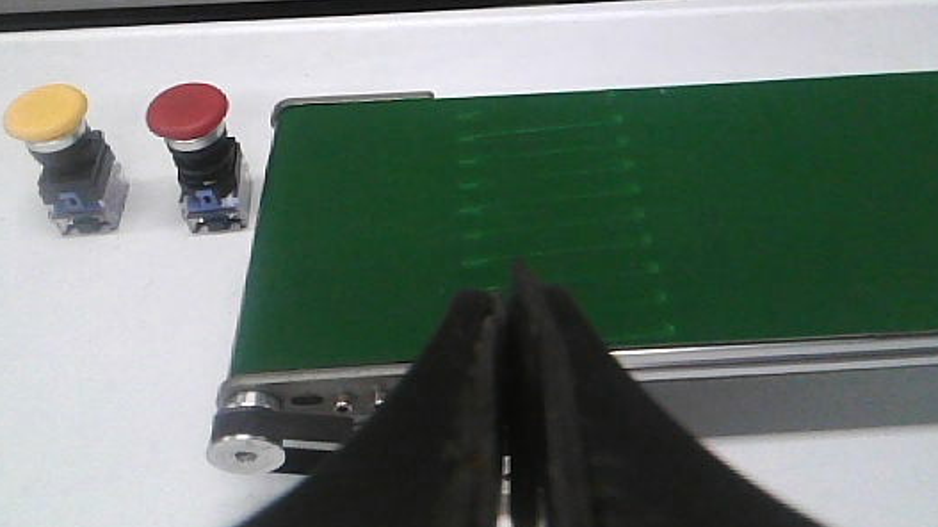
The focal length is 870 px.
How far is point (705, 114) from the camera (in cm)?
42.3
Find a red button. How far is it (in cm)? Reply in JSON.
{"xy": [187, 111], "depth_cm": 42.3}
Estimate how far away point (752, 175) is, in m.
0.395
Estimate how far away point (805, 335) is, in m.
0.336
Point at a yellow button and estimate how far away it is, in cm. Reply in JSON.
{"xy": [48, 113], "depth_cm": 42.3}
